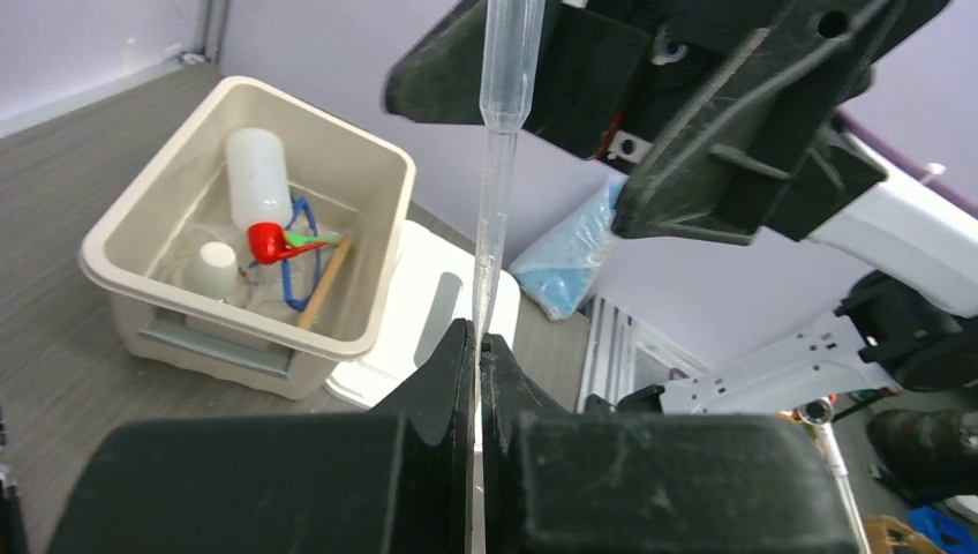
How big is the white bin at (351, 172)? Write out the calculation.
True size ≈ 29.6 cm
Edges: (206, 373), (284, 94)
Size in the image = √((284 - 206)² + (373 - 94)²) = 290 px
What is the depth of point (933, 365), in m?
0.38
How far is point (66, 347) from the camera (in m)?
0.42
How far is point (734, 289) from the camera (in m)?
0.79
